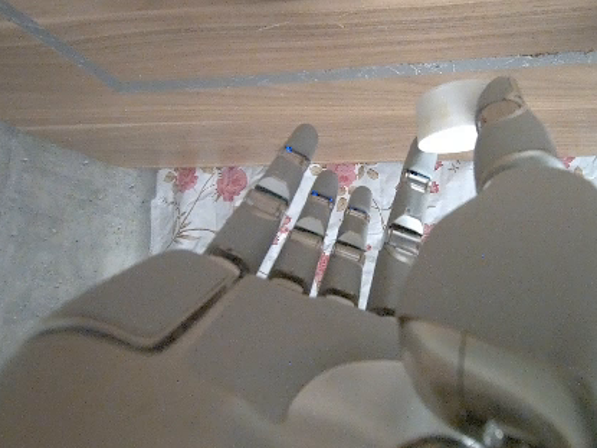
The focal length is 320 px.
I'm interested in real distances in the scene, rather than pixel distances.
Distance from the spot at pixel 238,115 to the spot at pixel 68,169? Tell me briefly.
Close to 0.329 m.
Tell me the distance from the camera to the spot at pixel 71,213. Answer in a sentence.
Its depth is about 0.597 m.
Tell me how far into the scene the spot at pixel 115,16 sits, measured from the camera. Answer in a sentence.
That's 0.279 m.
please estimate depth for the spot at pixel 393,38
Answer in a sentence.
It's about 0.255 m away.
